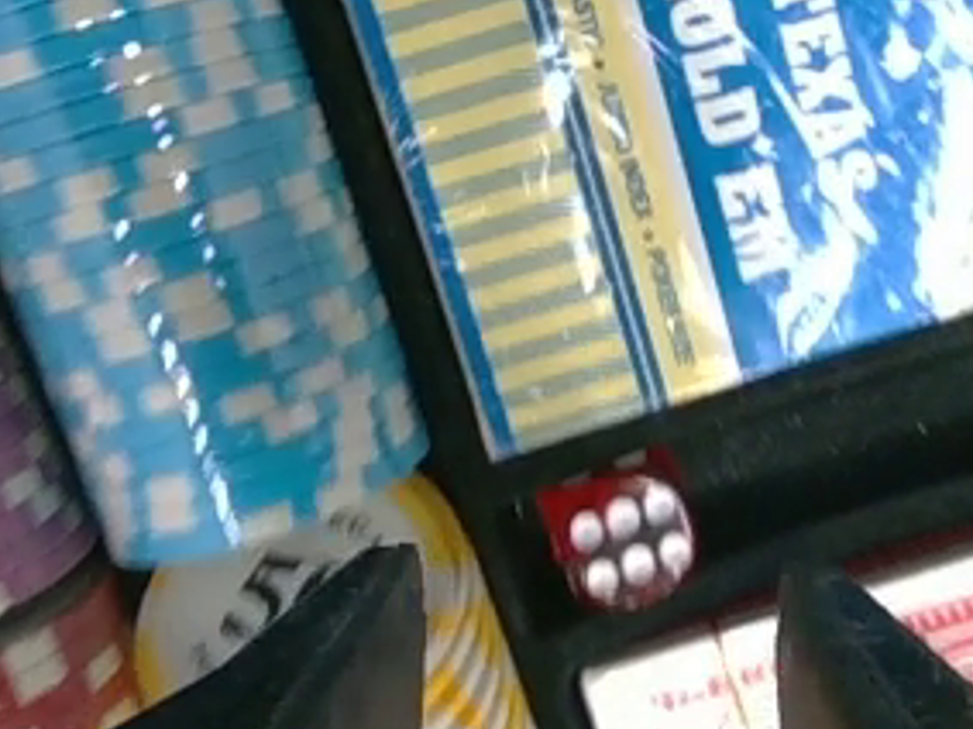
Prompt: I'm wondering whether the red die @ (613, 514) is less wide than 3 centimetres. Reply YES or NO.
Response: YES

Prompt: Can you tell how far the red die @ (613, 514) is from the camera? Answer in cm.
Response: 19.0 centimetres

